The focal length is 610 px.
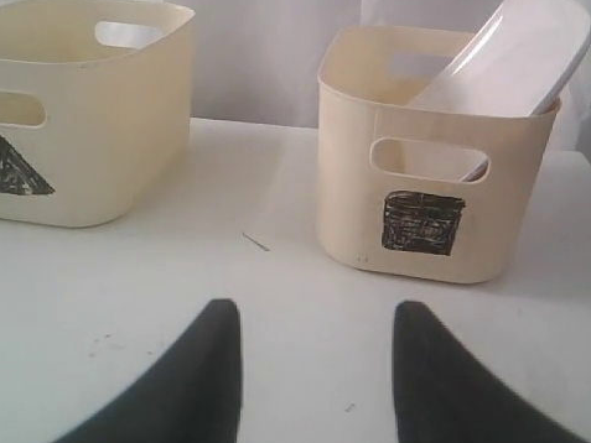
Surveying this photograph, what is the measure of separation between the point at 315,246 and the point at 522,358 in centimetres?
18.1

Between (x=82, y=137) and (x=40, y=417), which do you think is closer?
(x=40, y=417)

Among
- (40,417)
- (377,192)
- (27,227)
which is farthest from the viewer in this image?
(27,227)

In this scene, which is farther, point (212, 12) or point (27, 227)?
point (212, 12)

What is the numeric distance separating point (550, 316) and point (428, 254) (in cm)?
9.6

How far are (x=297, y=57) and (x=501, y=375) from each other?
0.493 m

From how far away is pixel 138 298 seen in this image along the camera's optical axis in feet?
1.438

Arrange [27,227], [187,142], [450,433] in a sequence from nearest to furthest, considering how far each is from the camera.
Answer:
[450,433]
[27,227]
[187,142]

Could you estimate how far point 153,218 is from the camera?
54.0cm

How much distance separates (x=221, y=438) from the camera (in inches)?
3.90

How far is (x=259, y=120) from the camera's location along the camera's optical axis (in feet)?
2.644

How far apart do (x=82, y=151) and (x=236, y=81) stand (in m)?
0.341

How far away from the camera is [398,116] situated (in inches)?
14.96

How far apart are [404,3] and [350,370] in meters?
0.491

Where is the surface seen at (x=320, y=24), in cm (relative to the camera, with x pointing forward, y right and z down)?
(73.2, 3.0, -24.2)

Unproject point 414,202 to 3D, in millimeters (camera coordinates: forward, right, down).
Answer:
(424, 83, -13)

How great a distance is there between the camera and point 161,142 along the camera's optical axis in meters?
0.579

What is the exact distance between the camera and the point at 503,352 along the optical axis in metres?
0.407

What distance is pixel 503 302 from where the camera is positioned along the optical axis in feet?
1.488

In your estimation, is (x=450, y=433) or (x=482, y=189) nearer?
(x=450, y=433)

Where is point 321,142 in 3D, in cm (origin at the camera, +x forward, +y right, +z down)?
(44.2, 1.9, -5.7)

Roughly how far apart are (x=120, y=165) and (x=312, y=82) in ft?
1.104

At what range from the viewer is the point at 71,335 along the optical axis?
40.2cm
